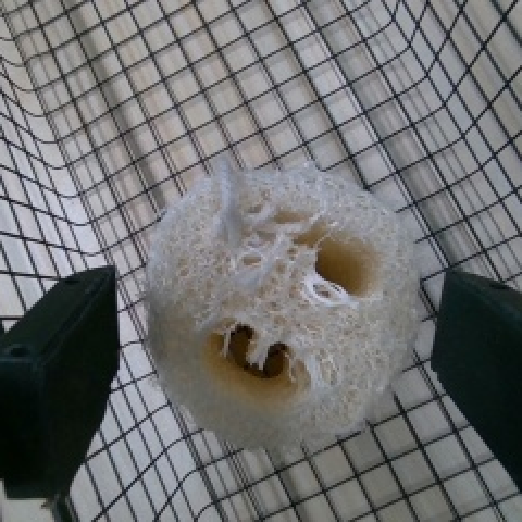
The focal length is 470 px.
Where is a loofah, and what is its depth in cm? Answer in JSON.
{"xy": [281, 320], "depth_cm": 9.8}
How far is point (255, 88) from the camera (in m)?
0.189
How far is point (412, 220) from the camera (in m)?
0.174
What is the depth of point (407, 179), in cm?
17.6
